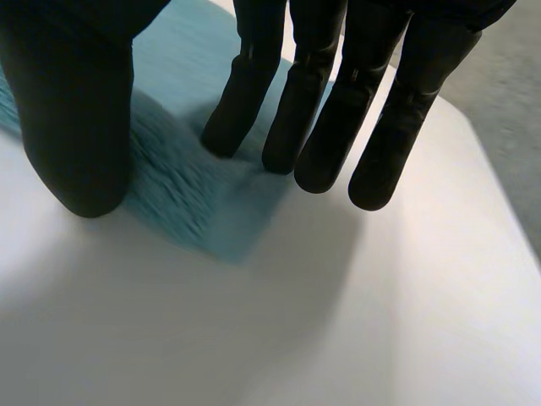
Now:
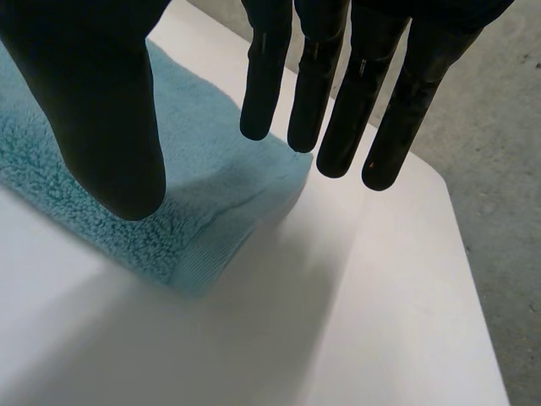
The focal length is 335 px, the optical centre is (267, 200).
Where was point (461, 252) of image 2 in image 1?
[499, 188]
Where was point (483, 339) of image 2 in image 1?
[538, 273]
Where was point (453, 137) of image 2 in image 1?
[476, 70]
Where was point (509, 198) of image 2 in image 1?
[534, 132]
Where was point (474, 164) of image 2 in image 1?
[498, 98]
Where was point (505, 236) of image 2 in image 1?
[529, 173]
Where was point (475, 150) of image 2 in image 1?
[500, 83]
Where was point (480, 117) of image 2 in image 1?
[507, 45]
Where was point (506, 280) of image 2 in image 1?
[527, 217]
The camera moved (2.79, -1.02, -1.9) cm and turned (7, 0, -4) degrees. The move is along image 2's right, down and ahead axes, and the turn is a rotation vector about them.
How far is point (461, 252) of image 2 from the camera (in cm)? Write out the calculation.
Match in image 1: (499, 188)
Lens distortion: small
Without the rotation = (499, 188) rotated by (-7, 0, 4) degrees = (499, 245)
Shift in x = 499 - 461 = 38 px
Pixels from centre = 499 - 267 = 232 px
Depth = (focal length · move right - pixels from centre · move ahead) / shift = (335 · 2.79 - 232 · (-1.9)) / 38 = (934.65 - (-440.8)) / 38 = 1375.45 / 38 = 36.2 cm
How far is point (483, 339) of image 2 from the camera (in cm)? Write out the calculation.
Match in image 1: (538, 273)
Lens distortion: small
Without the rotation = (538, 273) rotated by (-7, 0, 4) degrees = (541, 337)
Shift in x = 541 - 483 = 58 px
Pixels from centre = 541 - 267 = 274 px
Depth = (focal length · move right - pixels from centre · move ahead) / shift = (335 · 2.79 - 274 · (-1.9)) / 58 = (934.65 - (-520.6)) / 58 = 1455.25 / 58 = 25.1 cm
